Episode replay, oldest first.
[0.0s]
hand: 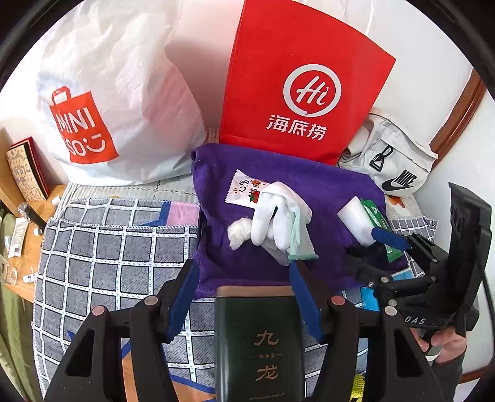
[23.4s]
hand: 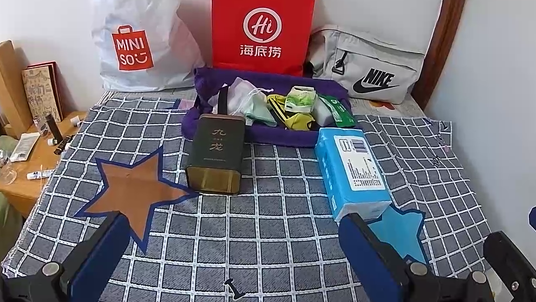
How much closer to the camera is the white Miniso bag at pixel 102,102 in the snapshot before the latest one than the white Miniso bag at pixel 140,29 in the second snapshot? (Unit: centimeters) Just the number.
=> 33.0
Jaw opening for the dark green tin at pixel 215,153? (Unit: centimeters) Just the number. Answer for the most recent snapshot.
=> 7.6
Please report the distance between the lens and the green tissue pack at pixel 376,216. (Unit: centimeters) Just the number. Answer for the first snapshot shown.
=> 28.6
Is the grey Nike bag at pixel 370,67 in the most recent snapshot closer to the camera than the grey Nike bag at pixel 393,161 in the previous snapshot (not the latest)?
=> No
